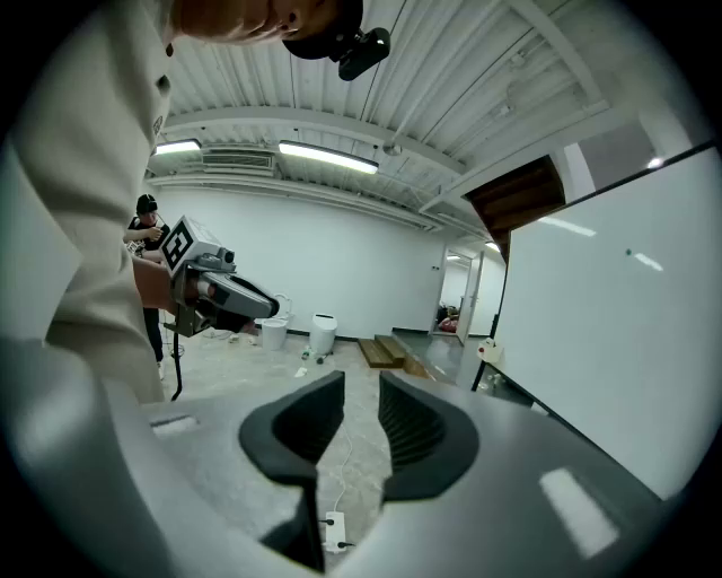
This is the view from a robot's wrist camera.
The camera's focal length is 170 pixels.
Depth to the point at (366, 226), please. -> 318.9 cm
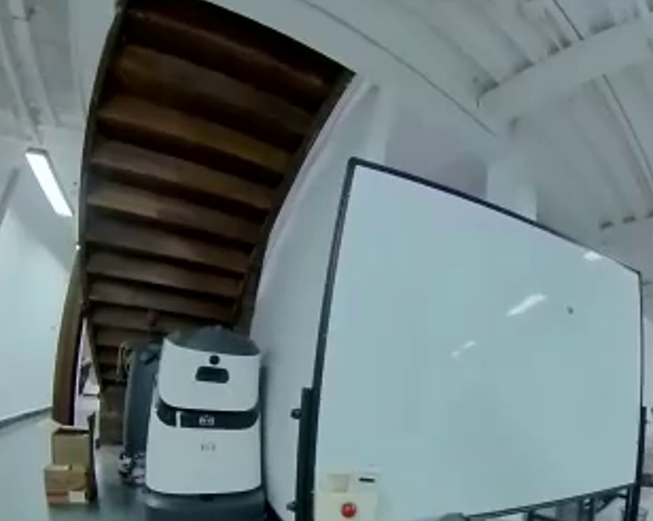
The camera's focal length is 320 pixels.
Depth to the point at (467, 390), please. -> 69.5 cm
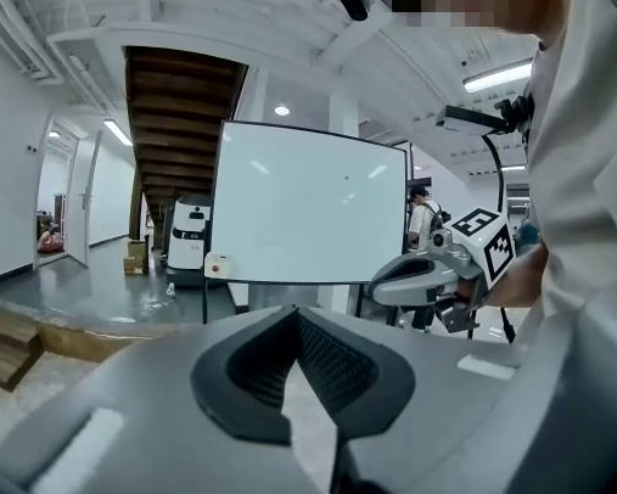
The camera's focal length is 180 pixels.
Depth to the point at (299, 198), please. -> 98.5 cm
